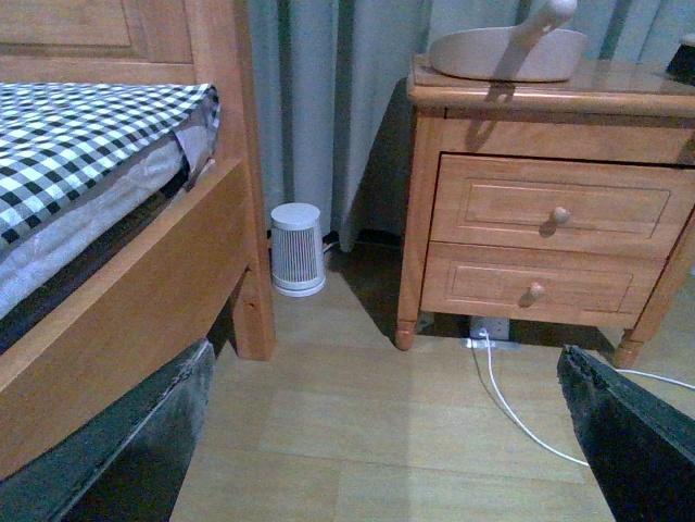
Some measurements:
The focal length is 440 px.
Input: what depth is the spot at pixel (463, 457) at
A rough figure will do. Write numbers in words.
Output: twenty-six inches
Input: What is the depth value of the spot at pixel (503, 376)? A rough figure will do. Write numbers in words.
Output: thirty-one inches
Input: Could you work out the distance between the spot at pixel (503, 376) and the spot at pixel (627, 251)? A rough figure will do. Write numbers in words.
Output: twelve inches
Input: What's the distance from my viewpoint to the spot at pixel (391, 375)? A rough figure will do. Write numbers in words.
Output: thirty-two inches
